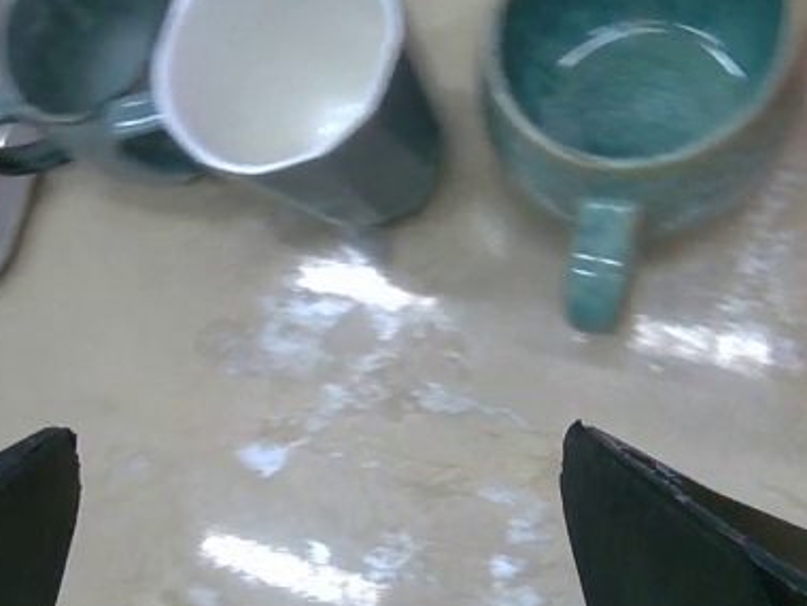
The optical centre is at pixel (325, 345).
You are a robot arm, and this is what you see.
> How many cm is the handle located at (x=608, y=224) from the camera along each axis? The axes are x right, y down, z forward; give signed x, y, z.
(8.9, -3.8, 26.1)
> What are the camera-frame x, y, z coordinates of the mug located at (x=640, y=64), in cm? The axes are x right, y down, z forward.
(12.1, -10.7, 31.9)
